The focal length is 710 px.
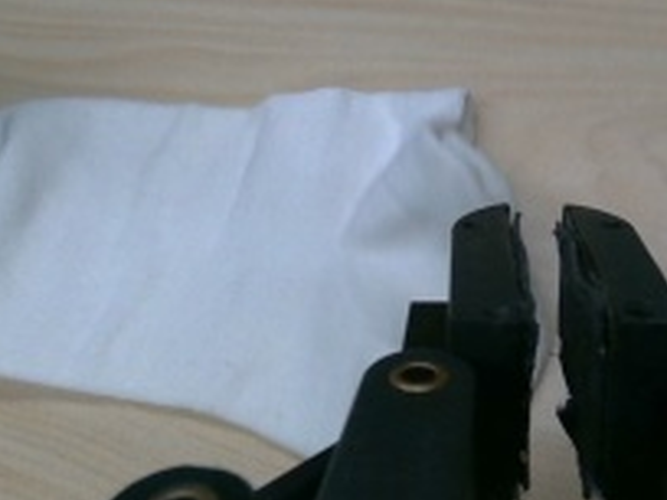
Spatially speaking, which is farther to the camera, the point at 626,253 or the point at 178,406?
the point at 178,406

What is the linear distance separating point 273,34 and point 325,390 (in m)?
0.119

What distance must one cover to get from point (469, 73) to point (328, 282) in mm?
67

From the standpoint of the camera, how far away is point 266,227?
0.573 ft

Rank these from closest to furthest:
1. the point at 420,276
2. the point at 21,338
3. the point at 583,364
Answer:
the point at 583,364 < the point at 420,276 < the point at 21,338

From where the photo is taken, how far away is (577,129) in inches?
6.25

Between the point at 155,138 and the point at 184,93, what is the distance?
19 mm

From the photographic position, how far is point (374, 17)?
0.666 feet

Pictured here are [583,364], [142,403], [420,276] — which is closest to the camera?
[583,364]

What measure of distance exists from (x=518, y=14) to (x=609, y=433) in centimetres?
14.1

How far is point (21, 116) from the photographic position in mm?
225

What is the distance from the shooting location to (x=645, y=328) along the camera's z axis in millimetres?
69

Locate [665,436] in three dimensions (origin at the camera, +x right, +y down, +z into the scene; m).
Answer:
(0.034, 0.020, 0.070)

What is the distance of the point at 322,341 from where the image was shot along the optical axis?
0.148 meters

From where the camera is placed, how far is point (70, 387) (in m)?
0.174

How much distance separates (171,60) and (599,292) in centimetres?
17.6

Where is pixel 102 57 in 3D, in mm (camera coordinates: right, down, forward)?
(-70, -60, 236)

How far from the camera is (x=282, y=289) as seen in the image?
164 millimetres

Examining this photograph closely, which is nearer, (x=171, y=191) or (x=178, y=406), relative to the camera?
(x=178, y=406)

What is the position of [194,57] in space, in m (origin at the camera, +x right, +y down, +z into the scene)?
(-0.040, -0.058, 0.220)

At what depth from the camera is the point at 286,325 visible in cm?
15.6
